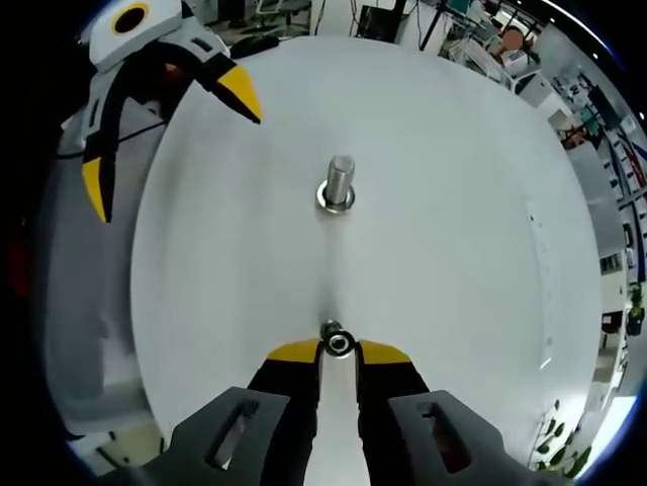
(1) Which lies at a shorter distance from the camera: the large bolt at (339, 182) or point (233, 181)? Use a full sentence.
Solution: Of the large bolt at (339, 182) and point (233, 181), the camera is closer to the large bolt at (339, 182).
